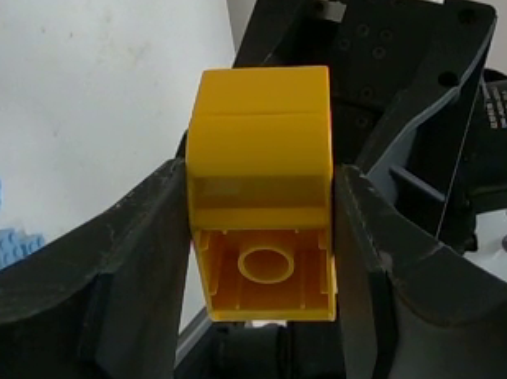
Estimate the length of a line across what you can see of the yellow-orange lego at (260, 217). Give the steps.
Real size ≈ 6.1 cm
Edges: (257, 68), (263, 318)
Size in the image = √((263 - 257)² + (318 - 68)²) = 250 px
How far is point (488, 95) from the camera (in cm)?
31.4
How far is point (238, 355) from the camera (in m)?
0.54
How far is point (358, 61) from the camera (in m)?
0.26
